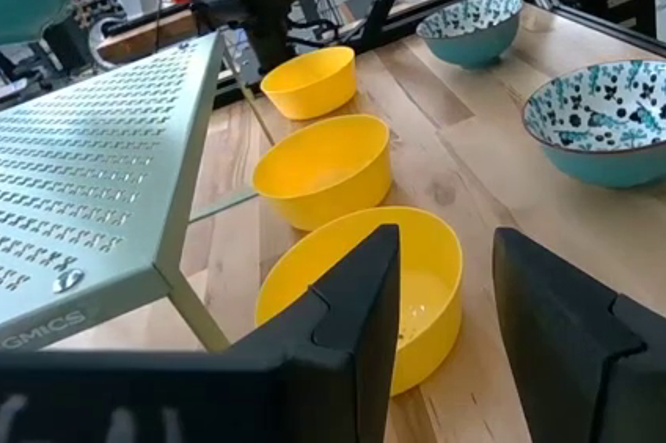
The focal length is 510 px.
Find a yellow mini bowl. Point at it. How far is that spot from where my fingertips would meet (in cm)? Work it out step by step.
Where the fingertips would meet: at (455, 254), depth ≈ 11.0 cm
Yellow mini bowl: at (308, 87), depth ≈ 57.6 cm
Forward = object depth − fingertip depth = 57.6 − 11.0 = 46.6 cm
Right of the fingertips ≈ -12.3 cm
Down from the fingertips ≈ -10.7 cm
Total distance = √(forward² + right² + down²) = √(46.6² + (-12.3)² + (-10.7)²) = 49.4 cm
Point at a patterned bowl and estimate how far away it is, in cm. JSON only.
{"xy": [616, 118], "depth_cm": 39.5}
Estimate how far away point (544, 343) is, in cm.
7.8
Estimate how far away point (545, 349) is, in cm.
7.8
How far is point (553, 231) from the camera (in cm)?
34.0
